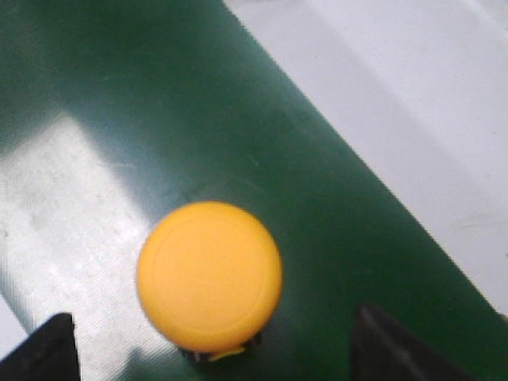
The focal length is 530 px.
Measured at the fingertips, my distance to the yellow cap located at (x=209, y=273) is 30mm.
